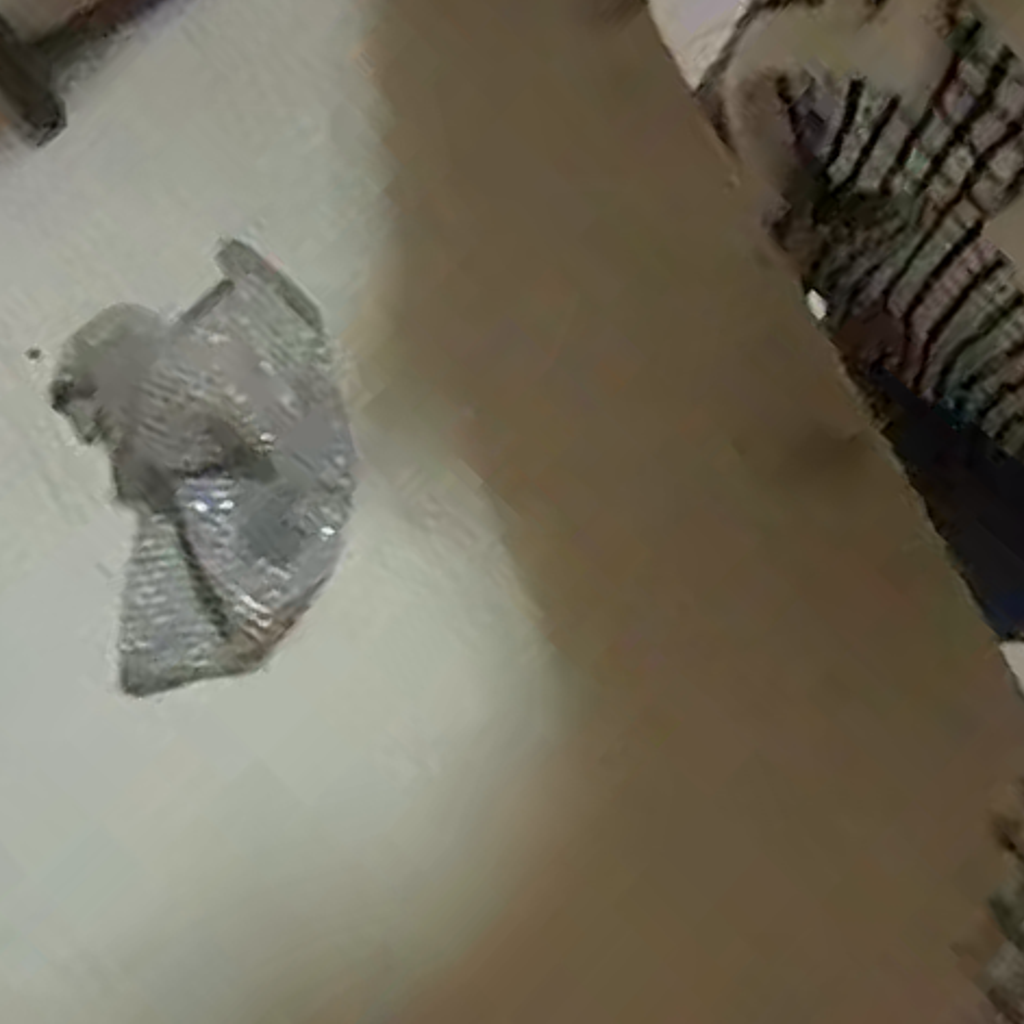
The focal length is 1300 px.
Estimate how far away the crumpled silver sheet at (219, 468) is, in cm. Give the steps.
Edges: (145, 307), (234, 677)
Physical span ≈ 12.1 cm
Apparent span = √((234 − 145)² + (677 − 307)²) = 381 px
Distance = focal length × physical span / apparent span = 1300 × 12.1 / 381 = 41.3 cm
